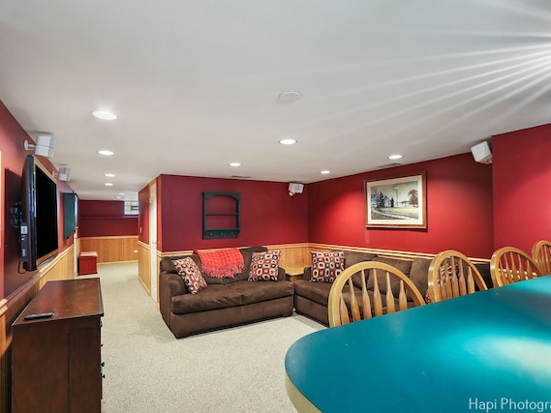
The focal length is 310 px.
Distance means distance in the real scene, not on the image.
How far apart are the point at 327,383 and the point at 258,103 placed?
1.69 metres

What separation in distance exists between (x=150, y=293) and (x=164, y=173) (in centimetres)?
237

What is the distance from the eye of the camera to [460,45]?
4.44 feet

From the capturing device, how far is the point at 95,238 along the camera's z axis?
10122mm

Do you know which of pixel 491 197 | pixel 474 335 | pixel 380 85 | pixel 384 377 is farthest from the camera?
pixel 491 197

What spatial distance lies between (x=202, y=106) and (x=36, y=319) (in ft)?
5.28

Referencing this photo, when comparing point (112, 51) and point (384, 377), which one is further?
point (112, 51)

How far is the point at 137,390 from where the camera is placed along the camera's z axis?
253cm

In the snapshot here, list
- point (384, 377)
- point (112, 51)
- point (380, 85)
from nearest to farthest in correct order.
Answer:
point (384, 377) < point (112, 51) < point (380, 85)

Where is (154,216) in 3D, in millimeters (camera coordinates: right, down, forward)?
(-2143, 170, 5420)

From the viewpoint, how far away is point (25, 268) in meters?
1.99

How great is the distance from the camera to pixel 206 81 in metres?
1.66

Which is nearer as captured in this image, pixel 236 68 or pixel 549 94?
pixel 236 68

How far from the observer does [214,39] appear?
128 cm

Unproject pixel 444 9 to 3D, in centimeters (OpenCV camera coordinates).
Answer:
(61, -71, 111)

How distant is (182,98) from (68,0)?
861 millimetres

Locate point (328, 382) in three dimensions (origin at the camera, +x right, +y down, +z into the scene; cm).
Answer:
(11, 37, 65)

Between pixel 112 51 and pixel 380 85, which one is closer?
pixel 112 51

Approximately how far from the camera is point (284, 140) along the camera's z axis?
2.90 metres

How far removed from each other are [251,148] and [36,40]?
6.79ft

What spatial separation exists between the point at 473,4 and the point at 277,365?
297 centimetres

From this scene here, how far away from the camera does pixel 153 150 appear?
3220mm

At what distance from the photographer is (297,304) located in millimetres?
4460
